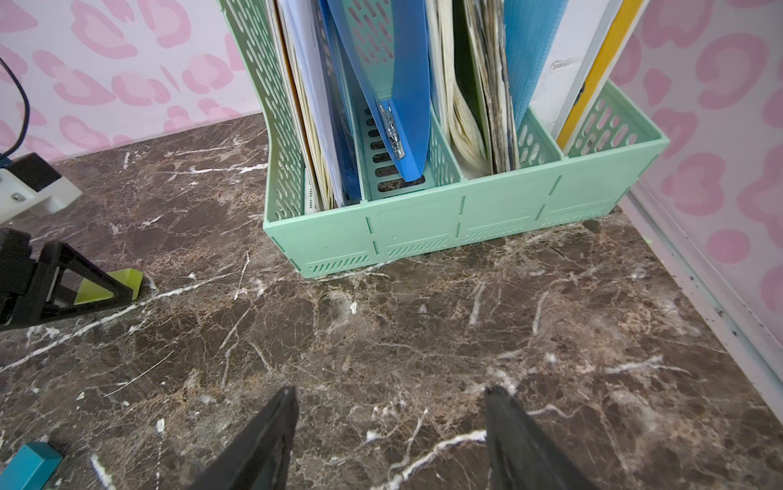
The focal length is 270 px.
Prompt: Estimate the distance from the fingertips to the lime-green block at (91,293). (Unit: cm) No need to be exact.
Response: 36 cm

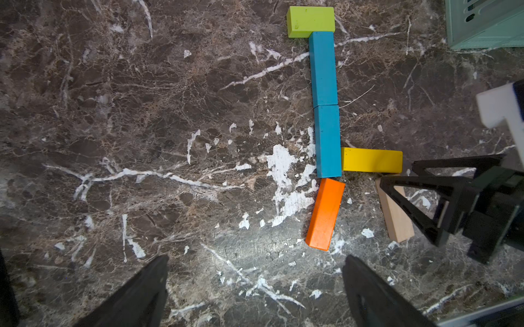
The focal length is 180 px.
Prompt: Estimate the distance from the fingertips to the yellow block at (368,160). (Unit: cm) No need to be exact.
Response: 23 cm

